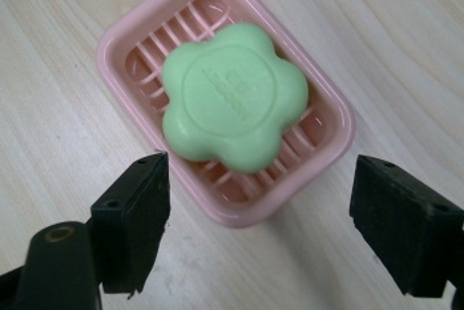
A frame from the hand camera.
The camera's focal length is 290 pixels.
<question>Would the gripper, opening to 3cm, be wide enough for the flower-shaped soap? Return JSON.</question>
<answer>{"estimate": false}</answer>
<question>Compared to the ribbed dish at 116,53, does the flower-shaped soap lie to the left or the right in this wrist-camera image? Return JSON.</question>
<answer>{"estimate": "right"}</answer>
